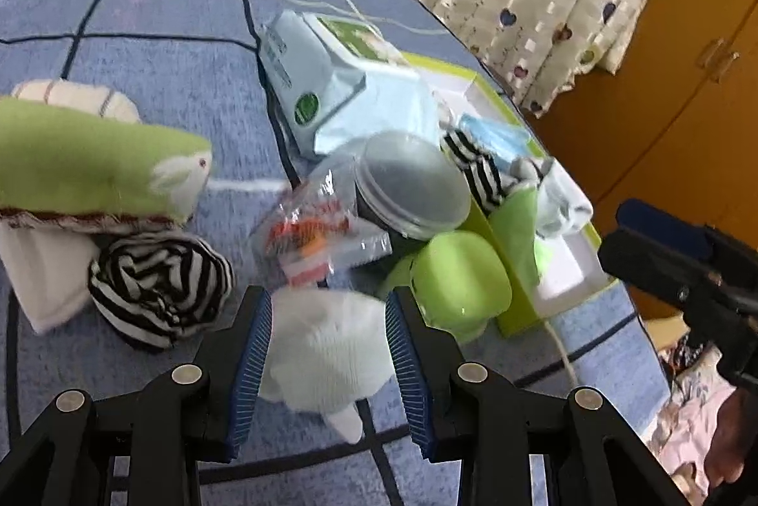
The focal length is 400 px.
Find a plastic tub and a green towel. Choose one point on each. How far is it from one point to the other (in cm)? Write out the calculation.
Plastic tub: pixel (411, 190), depth: about 20.4 cm
Green towel: pixel (53, 164), depth: about 13.6 cm
Difference across the image: about 15.8 cm
Depth difference = 20.4 - 13.6 = 6.8 cm
Total distance = sqrt(difference across the image^2 + depth difference^2) = sqrt(15.8^2 + 6.8^2) = 17.2 cm
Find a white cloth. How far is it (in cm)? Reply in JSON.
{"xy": [328, 357], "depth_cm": 15.2}
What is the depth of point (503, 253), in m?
0.236
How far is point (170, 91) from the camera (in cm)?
27.4
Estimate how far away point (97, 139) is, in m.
0.149
